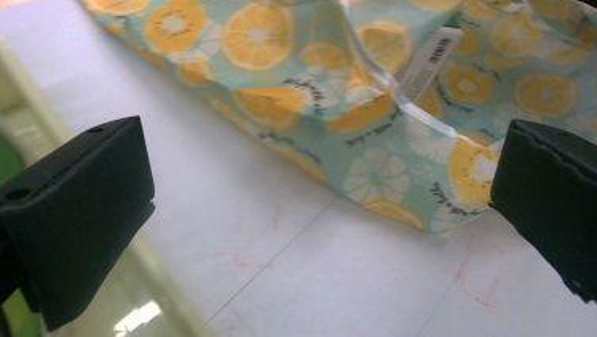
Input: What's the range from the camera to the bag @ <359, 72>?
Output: About 19.6 cm.
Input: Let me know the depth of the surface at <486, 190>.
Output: About 20.1 cm.
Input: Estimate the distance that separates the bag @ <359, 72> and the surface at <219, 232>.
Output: About 12.8 cm.
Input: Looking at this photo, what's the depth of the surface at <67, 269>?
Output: About 6.1 cm.
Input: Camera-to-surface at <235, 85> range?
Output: About 21.7 cm.
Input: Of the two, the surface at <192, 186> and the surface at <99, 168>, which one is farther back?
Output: The surface at <192, 186>.
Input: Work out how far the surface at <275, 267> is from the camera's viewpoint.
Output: About 21.3 cm.
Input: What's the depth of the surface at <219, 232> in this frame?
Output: About 21.8 cm.
